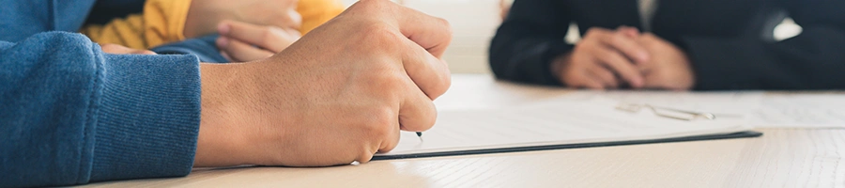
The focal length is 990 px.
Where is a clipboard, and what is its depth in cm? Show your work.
Position in the image: (572, 146)
Endpoints: (375, 157), (760, 134)
Size in pixels = sqrt((760 - 375)^2 + (157 - 134)^2) = 386 px
True size ≈ 24.9 cm
Distance = focal length * true size / size in pixels = 990 * 24.9 / 386 = 63.9 cm
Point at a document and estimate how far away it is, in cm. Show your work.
Position in the image: (551, 126)
Endpoints: (376, 154), (740, 120)
Size in pixels = sqrt((740 - 376)^2 + (154 - 120)^2) = 366 px
True size ≈ 24.4 cm
Distance = focal length * true size / size in pixels = 990 * 24.4 / 366 = 66.0 cm
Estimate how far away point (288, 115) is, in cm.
51.0
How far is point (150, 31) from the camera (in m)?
0.769
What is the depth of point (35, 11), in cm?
64.3
